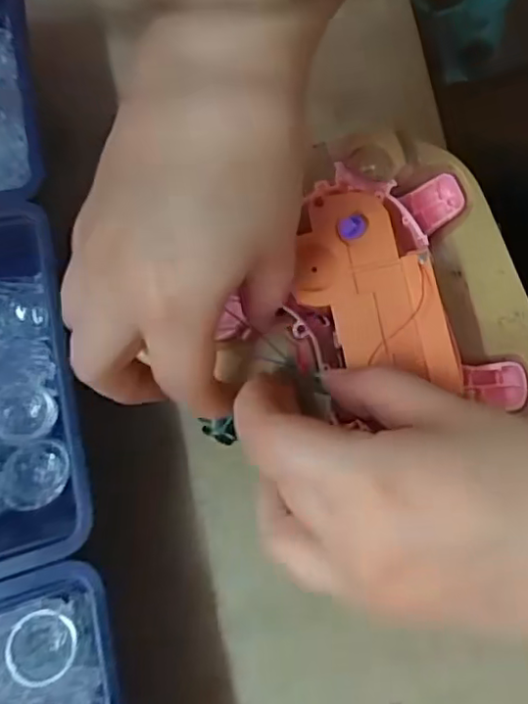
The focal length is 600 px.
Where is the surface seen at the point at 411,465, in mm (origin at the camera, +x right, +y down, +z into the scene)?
(43, 31, 174)

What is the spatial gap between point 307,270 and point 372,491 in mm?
107

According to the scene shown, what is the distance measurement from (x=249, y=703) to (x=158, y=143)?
23.6cm

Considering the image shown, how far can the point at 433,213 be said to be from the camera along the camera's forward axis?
28.1 centimetres

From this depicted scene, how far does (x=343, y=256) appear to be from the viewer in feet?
0.80

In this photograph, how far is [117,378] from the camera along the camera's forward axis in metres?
0.23

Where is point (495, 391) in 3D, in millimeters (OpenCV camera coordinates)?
(105, 17, 267)

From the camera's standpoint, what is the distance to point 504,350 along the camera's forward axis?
26.2cm

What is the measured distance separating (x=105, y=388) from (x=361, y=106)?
219 millimetres

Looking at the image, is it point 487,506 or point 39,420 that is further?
point 39,420

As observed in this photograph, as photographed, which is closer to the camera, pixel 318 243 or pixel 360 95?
pixel 318 243

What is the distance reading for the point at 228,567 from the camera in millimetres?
297

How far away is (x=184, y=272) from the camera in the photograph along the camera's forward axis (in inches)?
7.10

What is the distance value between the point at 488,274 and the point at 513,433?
0.11m

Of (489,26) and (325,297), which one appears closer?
(325,297)

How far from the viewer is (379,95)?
33.3 centimetres

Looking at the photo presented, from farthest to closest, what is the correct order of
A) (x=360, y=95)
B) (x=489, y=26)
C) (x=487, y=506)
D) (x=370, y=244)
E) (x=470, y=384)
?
(x=489, y=26)
(x=360, y=95)
(x=470, y=384)
(x=370, y=244)
(x=487, y=506)

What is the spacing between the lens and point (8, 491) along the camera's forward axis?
294 millimetres

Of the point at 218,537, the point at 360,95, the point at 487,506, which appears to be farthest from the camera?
the point at 360,95

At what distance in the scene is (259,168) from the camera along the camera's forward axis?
197 millimetres

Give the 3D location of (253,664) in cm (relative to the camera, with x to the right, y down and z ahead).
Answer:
(-0.1, 13.0, 29.4)

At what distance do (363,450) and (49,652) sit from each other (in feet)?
0.54

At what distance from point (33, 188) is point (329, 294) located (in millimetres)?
136
